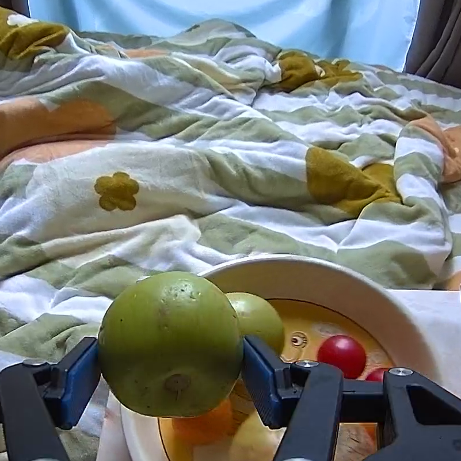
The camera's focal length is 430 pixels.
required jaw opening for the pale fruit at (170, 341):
46 millimeters
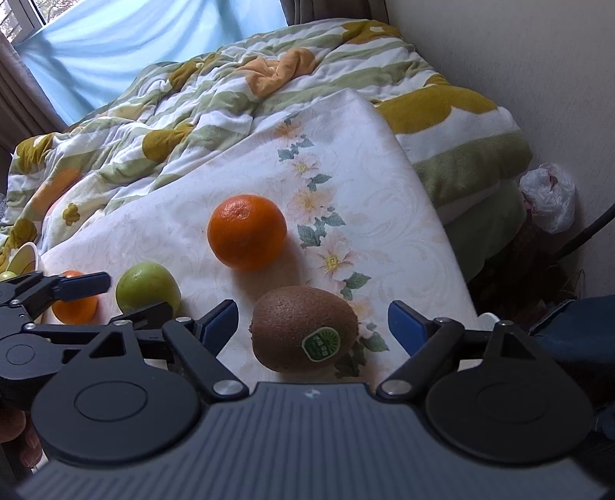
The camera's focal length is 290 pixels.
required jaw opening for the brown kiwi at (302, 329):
61 millimeters
